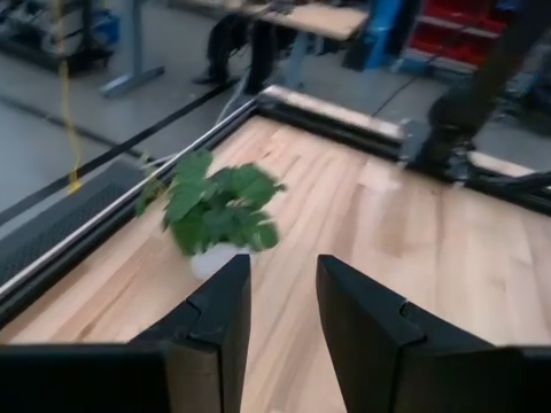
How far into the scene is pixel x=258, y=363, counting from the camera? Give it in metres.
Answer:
0.36 m
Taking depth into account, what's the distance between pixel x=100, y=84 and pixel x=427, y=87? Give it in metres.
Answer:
3.18 m
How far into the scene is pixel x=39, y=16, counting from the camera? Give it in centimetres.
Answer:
254 cm
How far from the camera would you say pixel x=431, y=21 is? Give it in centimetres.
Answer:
401 cm
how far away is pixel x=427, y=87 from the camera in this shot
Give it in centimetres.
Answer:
398 cm
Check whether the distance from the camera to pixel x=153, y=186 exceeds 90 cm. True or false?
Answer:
False
